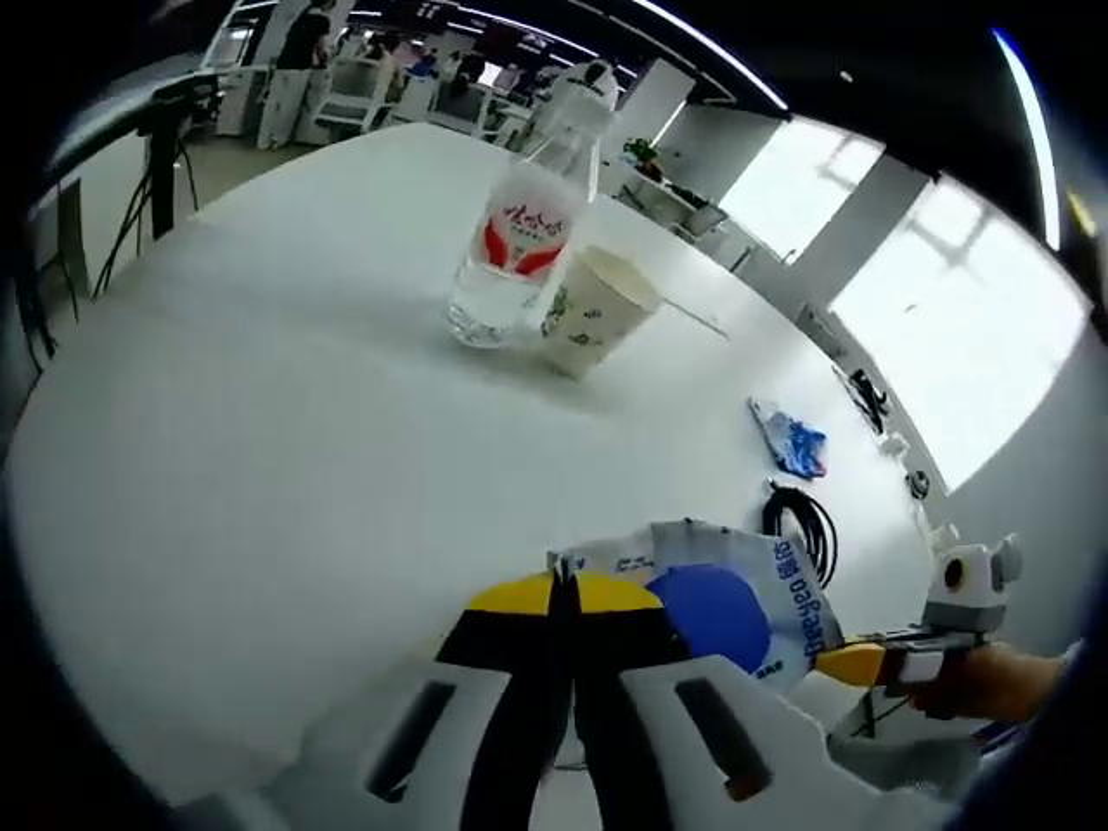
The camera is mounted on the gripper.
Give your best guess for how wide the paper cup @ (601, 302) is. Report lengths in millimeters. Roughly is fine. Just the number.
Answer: 54
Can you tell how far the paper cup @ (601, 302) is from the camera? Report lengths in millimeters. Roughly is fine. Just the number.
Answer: 222
